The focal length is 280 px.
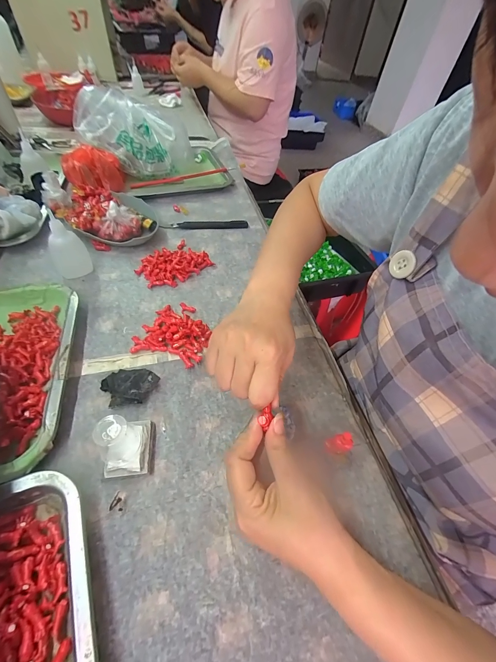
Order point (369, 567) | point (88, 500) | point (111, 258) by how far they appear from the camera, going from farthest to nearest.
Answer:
point (111, 258) → point (88, 500) → point (369, 567)

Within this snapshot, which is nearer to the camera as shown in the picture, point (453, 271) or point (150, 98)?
point (453, 271)

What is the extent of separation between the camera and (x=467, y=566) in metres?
0.284

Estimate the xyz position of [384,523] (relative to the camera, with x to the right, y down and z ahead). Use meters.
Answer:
(0.122, 0.172, 0.254)

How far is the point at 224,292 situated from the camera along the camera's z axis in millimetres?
421

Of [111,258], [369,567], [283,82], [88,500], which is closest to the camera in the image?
[369,567]

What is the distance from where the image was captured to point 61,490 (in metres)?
0.234

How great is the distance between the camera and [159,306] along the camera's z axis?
1.298 feet

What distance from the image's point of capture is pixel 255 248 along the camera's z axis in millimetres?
487

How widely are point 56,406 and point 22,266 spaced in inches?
10.38

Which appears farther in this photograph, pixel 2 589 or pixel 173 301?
pixel 173 301

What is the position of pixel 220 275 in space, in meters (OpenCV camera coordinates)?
(-0.042, -0.087, 0.446)

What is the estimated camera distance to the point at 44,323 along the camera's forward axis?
1.146 ft

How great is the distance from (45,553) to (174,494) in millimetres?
99

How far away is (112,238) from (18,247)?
0.443ft

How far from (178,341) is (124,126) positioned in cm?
46.6

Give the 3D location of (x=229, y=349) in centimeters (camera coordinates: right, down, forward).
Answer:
(-1.6, 1.6, 24.6)

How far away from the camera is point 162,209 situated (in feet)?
1.801

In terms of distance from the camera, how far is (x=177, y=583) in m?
0.219

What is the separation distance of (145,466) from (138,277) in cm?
27.1

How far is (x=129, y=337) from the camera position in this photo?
35.7 centimetres

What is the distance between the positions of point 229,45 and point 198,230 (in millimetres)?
767

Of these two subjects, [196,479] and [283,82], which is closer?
[196,479]
